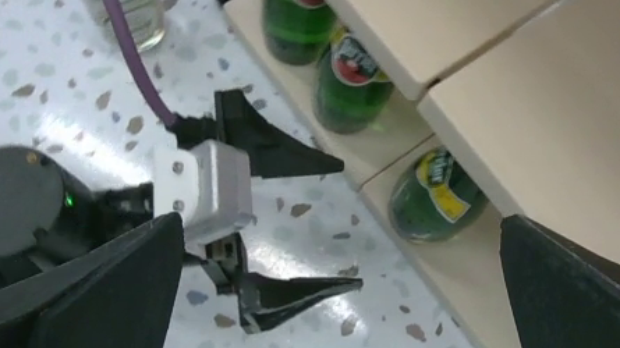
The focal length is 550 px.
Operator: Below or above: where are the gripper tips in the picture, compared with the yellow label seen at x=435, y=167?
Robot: Below.
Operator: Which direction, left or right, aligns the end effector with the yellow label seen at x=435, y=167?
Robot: Right.
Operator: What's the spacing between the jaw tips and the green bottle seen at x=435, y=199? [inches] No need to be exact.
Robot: 10 in.
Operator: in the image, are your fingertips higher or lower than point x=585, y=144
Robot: Lower.
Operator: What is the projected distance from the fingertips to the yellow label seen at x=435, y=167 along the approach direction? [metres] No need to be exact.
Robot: 0.16 m.
